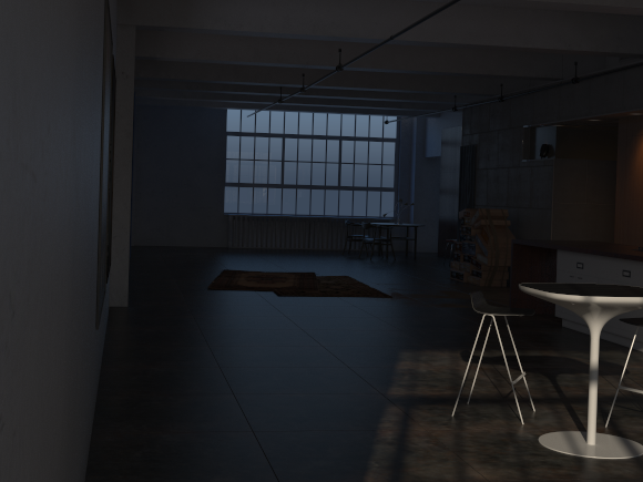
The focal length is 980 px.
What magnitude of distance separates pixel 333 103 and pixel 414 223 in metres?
5.12

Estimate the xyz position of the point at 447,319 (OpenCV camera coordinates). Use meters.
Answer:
(1.51, 0.95, 11.91)

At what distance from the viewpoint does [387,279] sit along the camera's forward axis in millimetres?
17215

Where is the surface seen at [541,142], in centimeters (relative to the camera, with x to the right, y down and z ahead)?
(365, -164, 1635)

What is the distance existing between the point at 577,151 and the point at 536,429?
10.2m

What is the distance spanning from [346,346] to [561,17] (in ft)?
19.6

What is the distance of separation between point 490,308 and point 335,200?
62.7 ft

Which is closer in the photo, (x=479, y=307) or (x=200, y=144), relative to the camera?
(x=479, y=307)

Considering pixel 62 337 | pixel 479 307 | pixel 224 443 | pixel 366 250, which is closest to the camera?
pixel 62 337

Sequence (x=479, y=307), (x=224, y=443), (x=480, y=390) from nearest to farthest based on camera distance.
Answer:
(x=224, y=443), (x=479, y=307), (x=480, y=390)

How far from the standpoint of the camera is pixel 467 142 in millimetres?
19564

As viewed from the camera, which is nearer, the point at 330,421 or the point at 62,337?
the point at 62,337

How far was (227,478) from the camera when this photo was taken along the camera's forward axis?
16.7 ft

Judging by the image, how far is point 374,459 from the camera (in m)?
5.54

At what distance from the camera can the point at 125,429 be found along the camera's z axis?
6.01 metres

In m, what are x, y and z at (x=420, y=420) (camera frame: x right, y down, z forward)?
(0.65, 1.18, 6.53)

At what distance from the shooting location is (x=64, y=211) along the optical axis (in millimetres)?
2666

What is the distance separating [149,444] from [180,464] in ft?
1.47

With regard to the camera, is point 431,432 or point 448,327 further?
point 448,327

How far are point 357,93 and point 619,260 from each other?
10682 millimetres

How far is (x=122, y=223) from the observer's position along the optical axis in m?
12.1

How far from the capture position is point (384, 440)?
5974mm

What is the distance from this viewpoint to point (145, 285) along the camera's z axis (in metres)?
14.8
